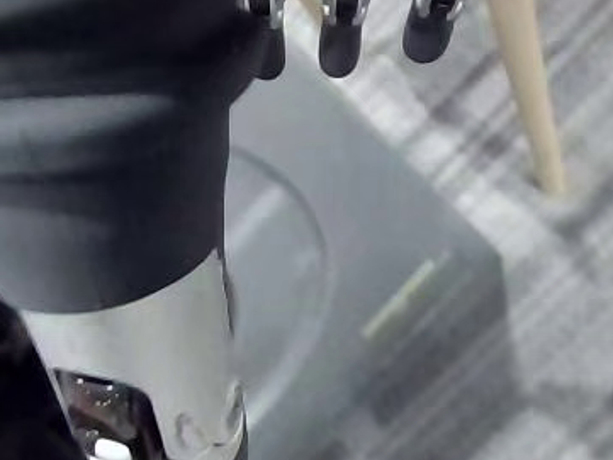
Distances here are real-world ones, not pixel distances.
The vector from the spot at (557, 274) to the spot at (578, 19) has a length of 30.7 centimetres.
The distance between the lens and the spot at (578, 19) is 60.1 centimetres.
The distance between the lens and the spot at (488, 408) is 58.2 centimetres.
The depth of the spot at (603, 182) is 56.1 centimetres.
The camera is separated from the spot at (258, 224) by 28.4 centimetres.
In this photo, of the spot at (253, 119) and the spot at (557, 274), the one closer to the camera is the spot at (253, 119).
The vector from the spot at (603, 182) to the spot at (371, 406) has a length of 37.3 centimetres.
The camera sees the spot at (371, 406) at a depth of 65.1 centimetres.
